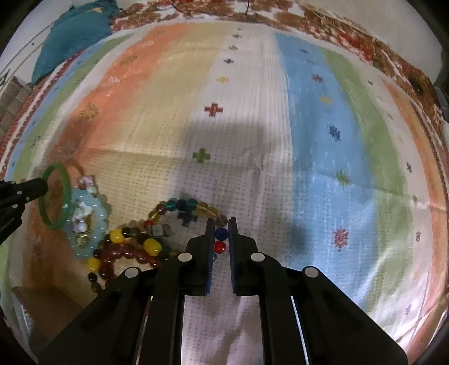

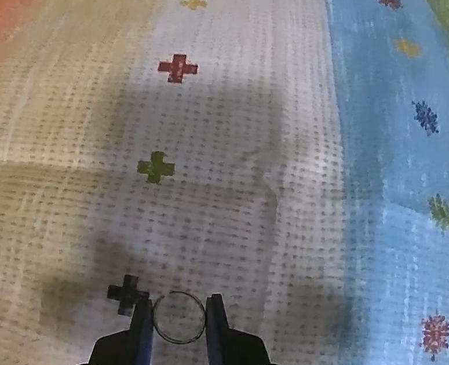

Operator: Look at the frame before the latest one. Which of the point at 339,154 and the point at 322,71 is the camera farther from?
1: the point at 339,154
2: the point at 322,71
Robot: 2
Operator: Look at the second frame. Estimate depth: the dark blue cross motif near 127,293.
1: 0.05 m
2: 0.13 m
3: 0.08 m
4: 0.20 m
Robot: 2
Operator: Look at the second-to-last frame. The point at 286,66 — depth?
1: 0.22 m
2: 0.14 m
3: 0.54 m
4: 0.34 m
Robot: 1
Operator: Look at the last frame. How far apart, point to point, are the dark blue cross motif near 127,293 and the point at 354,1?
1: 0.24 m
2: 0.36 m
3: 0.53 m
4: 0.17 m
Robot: 1
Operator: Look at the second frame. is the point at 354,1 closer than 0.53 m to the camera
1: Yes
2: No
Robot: 1
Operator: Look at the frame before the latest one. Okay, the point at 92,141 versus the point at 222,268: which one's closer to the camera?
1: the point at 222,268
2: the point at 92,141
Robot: 1
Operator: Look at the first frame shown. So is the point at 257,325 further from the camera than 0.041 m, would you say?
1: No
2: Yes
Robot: 2
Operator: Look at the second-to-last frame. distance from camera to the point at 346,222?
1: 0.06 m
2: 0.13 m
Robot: 2
